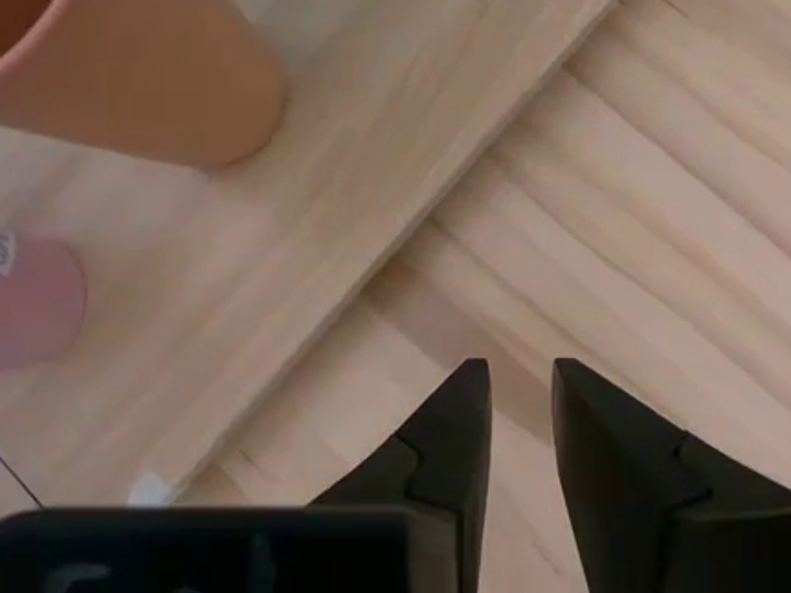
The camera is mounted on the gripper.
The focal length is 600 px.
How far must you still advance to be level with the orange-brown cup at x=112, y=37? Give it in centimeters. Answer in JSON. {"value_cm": 5.8}
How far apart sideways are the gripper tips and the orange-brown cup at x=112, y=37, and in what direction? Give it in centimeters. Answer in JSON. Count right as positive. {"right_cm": -9.8}
